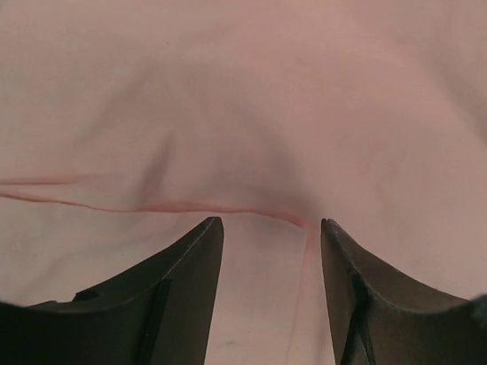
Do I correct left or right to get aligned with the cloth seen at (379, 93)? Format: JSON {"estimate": "right"}
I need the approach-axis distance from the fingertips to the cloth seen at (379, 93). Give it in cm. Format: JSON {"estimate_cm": 8.3}
